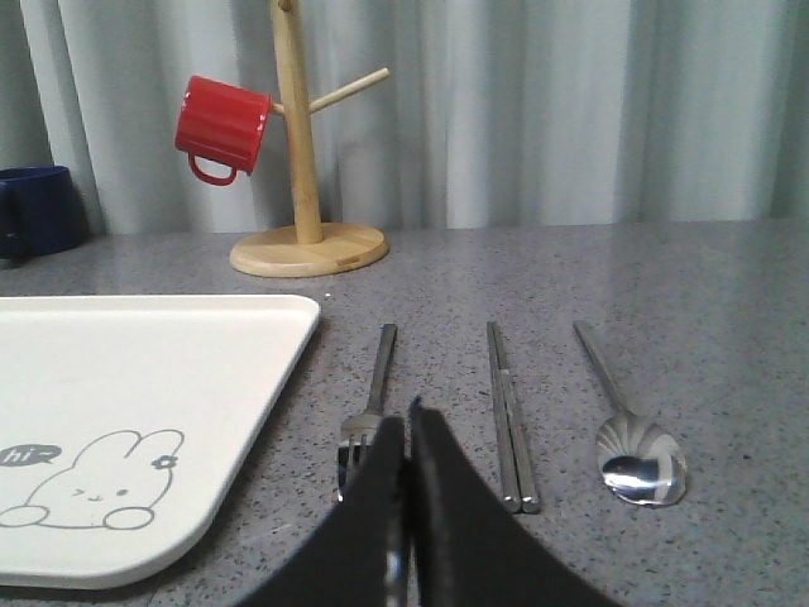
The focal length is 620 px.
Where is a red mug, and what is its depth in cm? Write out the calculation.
Position in the image: (223, 116)
Edge pixels: (178, 122), (259, 145)
Size in the image = sqrt((259 - 178)^2 + (145 - 122)^2) = 84 px
Actual size ≈ 6.7 cm
Depth = focal length * actual size / size in the image = 620 * 6.7 / 84 = 49.5 cm
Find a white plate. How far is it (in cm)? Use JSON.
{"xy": [135, 398], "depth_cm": 35.0}
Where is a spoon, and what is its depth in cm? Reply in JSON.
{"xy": [641, 460], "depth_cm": 27.4}
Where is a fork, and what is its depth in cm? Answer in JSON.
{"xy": [358, 430], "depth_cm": 30.0}
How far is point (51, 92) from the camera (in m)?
0.664
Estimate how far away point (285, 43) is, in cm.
53.3
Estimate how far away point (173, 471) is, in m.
0.285
